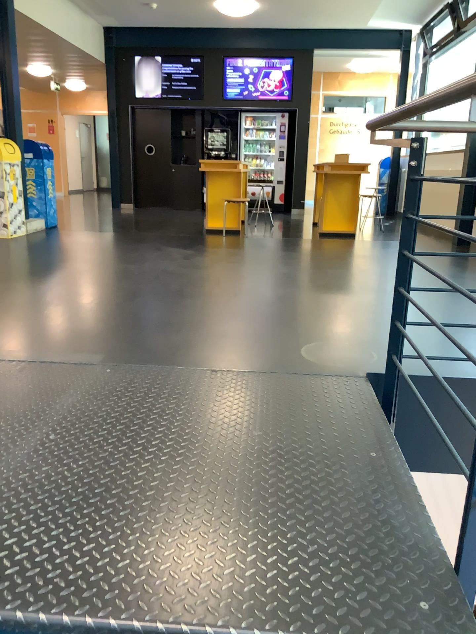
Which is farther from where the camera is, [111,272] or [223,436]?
[111,272]

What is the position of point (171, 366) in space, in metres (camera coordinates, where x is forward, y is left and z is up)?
(2.26, 0.28, -0.24)

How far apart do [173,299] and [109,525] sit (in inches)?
85.9

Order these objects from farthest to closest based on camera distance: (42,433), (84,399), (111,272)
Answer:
(111,272) → (84,399) → (42,433)

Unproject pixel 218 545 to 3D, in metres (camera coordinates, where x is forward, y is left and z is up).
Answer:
(1.19, 0.04, -0.53)

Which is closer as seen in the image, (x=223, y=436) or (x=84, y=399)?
(x=223, y=436)

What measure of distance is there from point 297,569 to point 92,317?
2.10 m

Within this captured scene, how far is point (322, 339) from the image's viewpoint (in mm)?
2645

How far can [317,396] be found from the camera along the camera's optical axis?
1998 mm

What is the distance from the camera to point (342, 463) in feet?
5.03

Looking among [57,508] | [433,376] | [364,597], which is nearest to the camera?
[364,597]

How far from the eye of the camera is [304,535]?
123 centimetres

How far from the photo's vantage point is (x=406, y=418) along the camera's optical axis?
2156 millimetres

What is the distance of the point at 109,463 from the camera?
151 cm

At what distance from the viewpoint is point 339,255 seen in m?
4.99

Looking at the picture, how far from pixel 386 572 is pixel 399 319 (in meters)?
1.07

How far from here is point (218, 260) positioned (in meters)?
4.73

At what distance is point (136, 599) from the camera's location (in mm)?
1024

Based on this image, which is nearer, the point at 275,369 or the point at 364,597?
the point at 364,597

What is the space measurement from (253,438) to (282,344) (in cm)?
95

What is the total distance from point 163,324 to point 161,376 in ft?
2.35

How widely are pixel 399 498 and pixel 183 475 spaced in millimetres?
577

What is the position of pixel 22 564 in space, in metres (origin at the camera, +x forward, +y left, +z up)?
(1.12, 0.45, -0.54)
